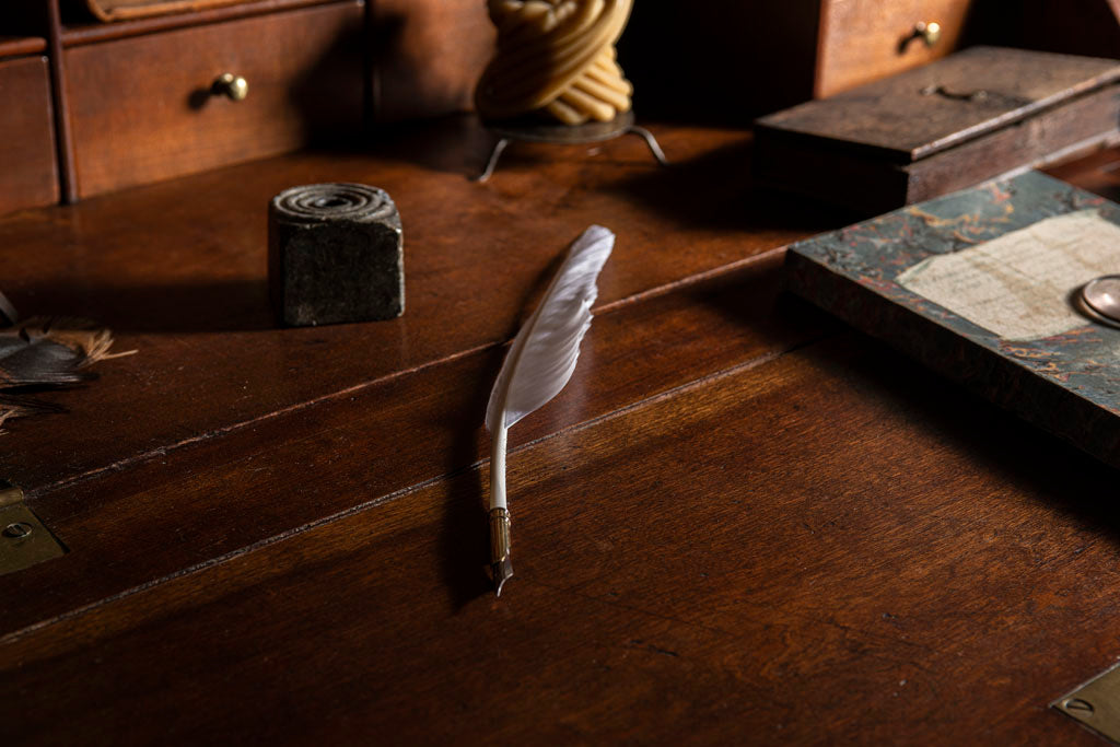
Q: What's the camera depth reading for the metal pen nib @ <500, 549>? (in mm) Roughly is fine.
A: About 633 mm.
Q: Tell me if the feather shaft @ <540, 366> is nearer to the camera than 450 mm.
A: No.
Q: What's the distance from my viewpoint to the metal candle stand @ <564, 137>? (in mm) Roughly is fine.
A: About 953 mm.
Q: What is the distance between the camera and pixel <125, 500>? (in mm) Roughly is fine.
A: About 664 mm.
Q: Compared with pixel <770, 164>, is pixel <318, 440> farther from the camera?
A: No.
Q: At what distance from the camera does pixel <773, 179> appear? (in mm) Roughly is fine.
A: About 934 mm.
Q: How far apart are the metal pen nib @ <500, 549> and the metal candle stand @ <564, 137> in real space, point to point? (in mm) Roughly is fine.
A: About 367 mm.
